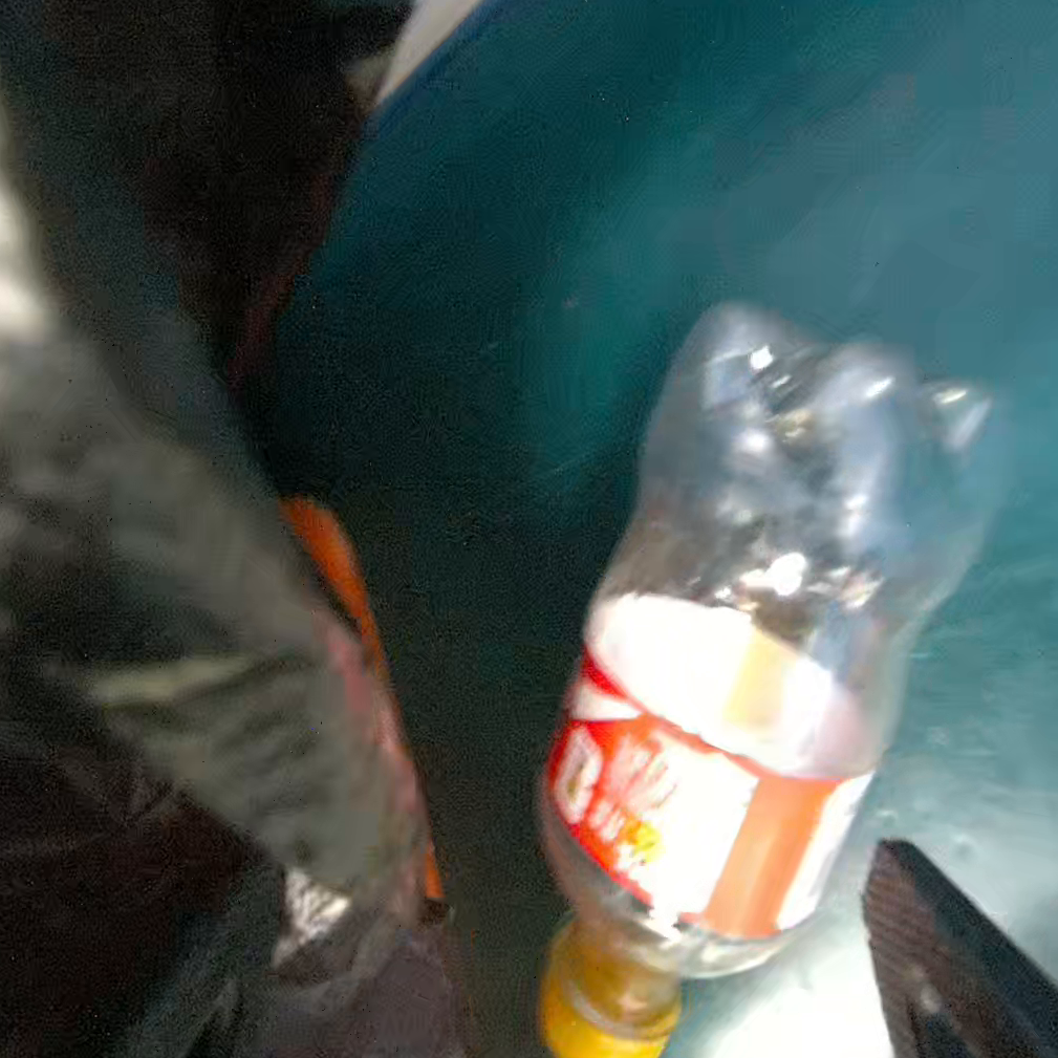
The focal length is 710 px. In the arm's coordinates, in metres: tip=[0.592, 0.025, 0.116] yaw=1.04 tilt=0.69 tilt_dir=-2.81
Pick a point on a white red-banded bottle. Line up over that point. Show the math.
White red-banded bottle: pixel (696, 860)
Going straight down, the gripper lands at: (648, 786)
Error right in the image ≈ 0.009 m
Error up in the image ≈ -0.011 m
Image right, in the arm's axes = (cos(yaw), sin(yaw)) = (cos(1.04), sin(1.04)) = (0.506, 0.862)
Image up, in the arm's axes = (-sin(yaw), cos(yaw)) = (-0.862, 0.506)
Move = error right × image right + error up × image up = 0.009 × (0.506, 0.862) + (-0.011) × (-0.862, 0.506) = (0.014, 0.002) m
Goal = tip + move = (0.592, 0.025) + (0.014, 0.002) = (0.606, 0.027) m
Distance to move = √(0.014² + 0.002²) = 0.014 m
Already lined up (within 0.02 m)? 0.014 < 0.02, so yes
